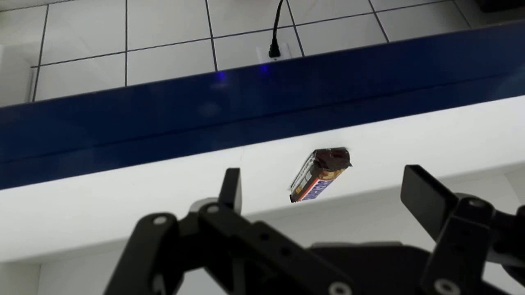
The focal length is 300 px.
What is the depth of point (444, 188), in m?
0.128
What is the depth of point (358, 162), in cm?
31.5
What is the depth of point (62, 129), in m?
0.234
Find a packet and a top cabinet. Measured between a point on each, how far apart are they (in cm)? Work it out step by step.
Packet: at (318, 177), depth ≈ 26.0 cm
Top cabinet: at (123, 135), depth ≈ 23.1 cm
Offset across the image ≈ 15.9 cm
Depth offset = 26.0 − 23.1 = 2.9 cm
Total distance = √(offset across the image² + depth offset²) = √(15.9² + 2.9²) = 16.2 cm
